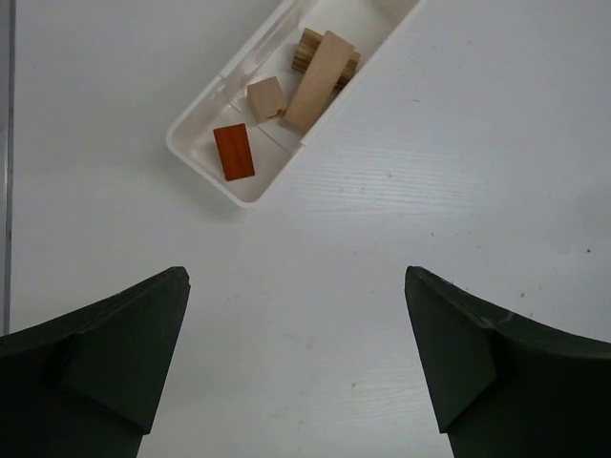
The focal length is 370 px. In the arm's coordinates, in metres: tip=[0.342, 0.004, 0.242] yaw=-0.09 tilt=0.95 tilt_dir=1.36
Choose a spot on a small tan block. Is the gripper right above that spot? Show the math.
Small tan block: at (265, 95)
Spot straight below the gripper: (264, 262)
Gap right in the image ~ -0.001 m
Gap up in the image ~ 0.157 m
Image right, in the arm's axes = (cos(yaw), sin(yaw)) = (cos(-0.09), sin(-0.09)) = (0.996, -0.090)
Image up, in the arm's axes = (-sin(yaw), cos(yaw)) = (0.090, 0.996)
Move = gap right * image right + gap up * image up = -0.001 * (0.996, -0.090) + 0.157 * (0.090, 0.996) = (0.013, 0.156) m
Target = tip + move = (0.342, 0.004) + (0.013, 0.156) = (0.355, 0.160) m
Length of the move = sqrt(0.013**2 + 0.156**2) = 0.157 m
Lined up (within 0.02 m)? 0.157 >= 0.02, so no
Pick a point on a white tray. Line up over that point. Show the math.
White tray: at (366, 23)
Spot straight below the gripper: (264, 262)
Gap right in the image ~ 0.108 m
Gap up in the image ~ 0.256 m
Image right, in the arm's axes = (cos(yaw), sin(yaw)) = (cos(-0.09), sin(-0.09)) = (0.996, -0.090)
Image up, in the arm's axes = (-sin(yaw), cos(yaw)) = (0.090, 0.996)
Move = gap right * image right + gap up * image up = 0.108 * (0.996, -0.090) + 0.256 * (0.090, 0.996) = (0.131, 0.245) m
Target = tip + move = (0.342, 0.004) + (0.131, 0.245) = (0.473, 0.249) m
Length of the move = sqrt(0.131**2 + 0.245**2) = 0.278 m
Already lined up (within 0.02 m)? 0.278 >= 0.02, so no
